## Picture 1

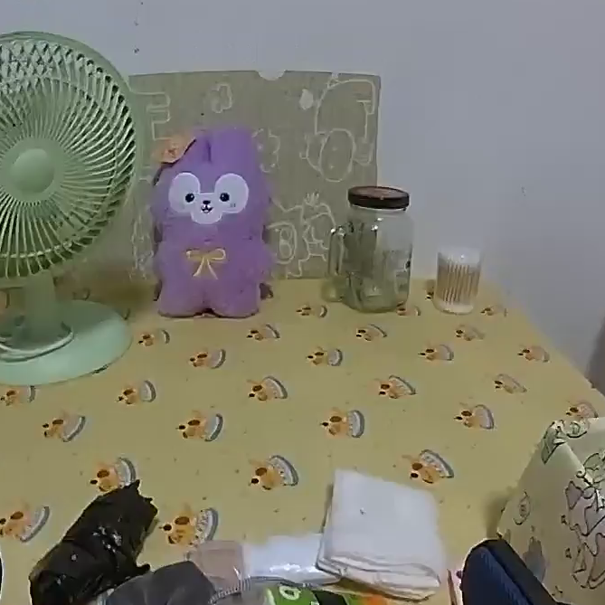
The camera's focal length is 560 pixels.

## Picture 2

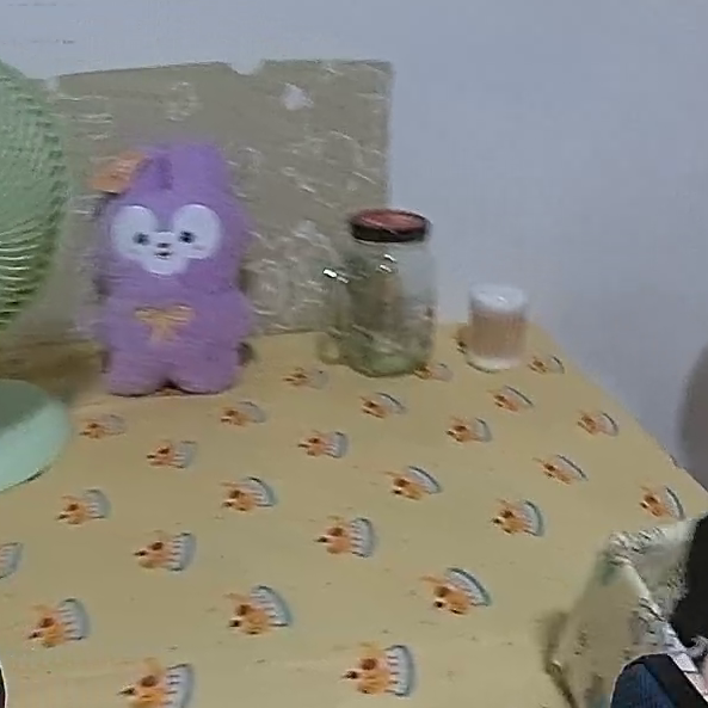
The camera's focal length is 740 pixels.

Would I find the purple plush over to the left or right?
left
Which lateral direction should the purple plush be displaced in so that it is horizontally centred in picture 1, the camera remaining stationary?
right
